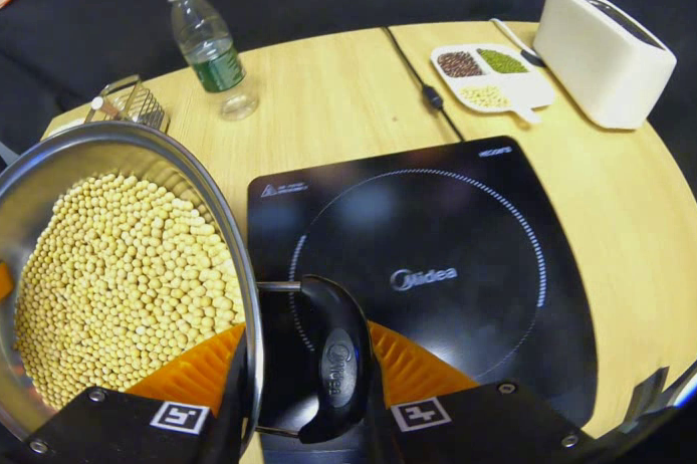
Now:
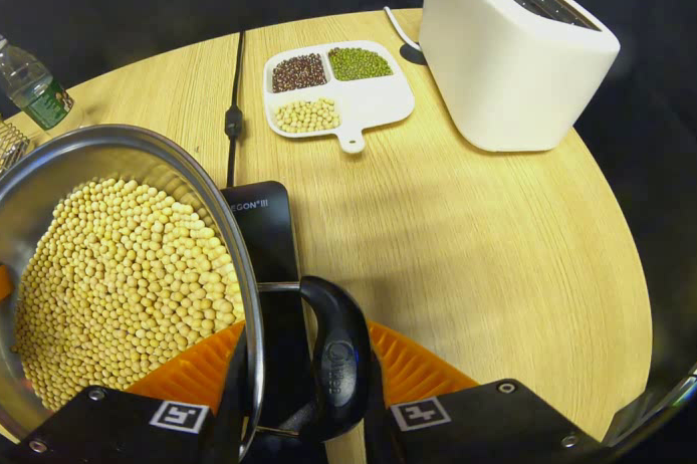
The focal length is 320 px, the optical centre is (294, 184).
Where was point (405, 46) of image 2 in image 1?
[523, 52]
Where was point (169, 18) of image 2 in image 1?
[305, 9]
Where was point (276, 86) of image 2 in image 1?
[447, 73]
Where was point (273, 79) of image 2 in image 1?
[442, 68]
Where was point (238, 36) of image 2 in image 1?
[382, 31]
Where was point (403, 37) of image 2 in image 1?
[519, 45]
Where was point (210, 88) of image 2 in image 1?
[380, 71]
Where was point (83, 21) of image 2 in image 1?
[214, 1]
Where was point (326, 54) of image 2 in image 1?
[475, 53]
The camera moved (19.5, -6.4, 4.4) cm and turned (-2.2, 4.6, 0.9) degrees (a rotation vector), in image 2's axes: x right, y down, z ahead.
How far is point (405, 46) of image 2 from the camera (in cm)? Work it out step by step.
In image 1: (523, 52)
Lens distortion: too large to triangulate
Estimated depth: about 35.1 cm
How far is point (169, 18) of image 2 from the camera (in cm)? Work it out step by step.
In image 1: (305, 9)
Lens distortion: too large to triangulate
Estimated depth: about 46.8 cm
